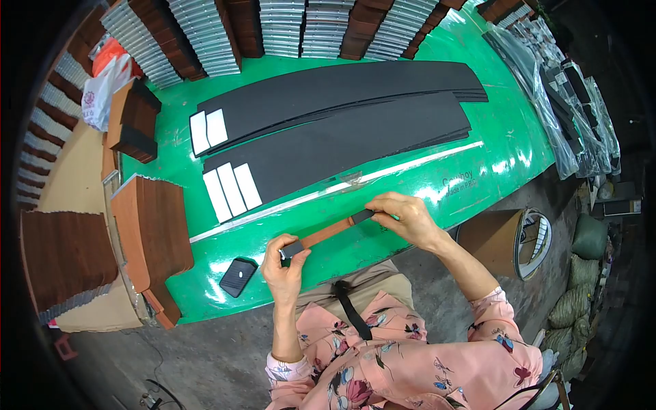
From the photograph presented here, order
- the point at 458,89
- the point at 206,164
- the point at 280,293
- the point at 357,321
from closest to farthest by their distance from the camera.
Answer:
the point at 280,293
the point at 206,164
the point at 357,321
the point at 458,89

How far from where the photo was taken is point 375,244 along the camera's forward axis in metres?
0.372

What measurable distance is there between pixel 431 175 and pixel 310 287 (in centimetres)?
31.8

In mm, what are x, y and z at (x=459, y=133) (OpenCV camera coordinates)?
(279, -167, 402)

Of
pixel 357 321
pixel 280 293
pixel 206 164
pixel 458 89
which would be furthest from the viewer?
pixel 458 89

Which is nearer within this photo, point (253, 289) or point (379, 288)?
point (253, 289)

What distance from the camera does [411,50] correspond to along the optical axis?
0.384 metres

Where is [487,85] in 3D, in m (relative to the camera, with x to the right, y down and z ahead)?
(0.481, -0.388, 0.458)

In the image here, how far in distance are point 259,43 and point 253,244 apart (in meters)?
0.403

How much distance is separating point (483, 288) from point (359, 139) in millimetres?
336

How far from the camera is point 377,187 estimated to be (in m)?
0.379

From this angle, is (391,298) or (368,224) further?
(391,298)

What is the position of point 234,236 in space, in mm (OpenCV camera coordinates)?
(-179, 53, 329)

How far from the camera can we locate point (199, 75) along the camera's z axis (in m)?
0.319

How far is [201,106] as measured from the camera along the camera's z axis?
31.8 centimetres

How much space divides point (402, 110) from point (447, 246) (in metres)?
0.253

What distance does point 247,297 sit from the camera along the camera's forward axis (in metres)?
0.325

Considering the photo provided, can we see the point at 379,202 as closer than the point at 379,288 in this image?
Yes

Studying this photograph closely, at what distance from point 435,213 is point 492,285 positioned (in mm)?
189

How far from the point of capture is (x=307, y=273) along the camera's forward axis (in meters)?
0.345

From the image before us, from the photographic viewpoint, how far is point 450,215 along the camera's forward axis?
0.404 m

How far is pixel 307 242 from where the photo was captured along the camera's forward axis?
0.959ft

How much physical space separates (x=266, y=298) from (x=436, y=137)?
456 millimetres
